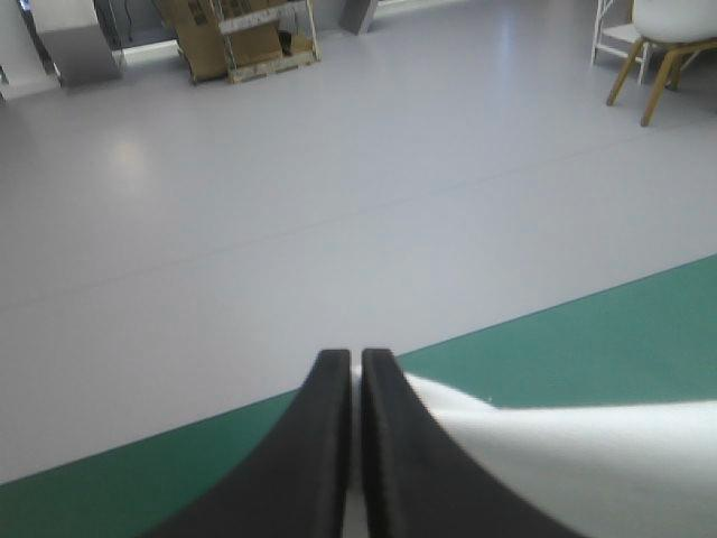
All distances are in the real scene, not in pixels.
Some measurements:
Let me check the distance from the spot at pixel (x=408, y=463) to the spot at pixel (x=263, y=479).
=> 1.9 cm
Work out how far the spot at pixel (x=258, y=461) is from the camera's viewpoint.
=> 7.5 cm
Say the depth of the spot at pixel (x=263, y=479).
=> 7.0 cm
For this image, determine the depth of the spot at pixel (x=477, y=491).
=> 6.8 cm
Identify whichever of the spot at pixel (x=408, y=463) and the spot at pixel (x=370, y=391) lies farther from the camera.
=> The spot at pixel (x=370, y=391)
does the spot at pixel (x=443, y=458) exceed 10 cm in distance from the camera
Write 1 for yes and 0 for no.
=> 0
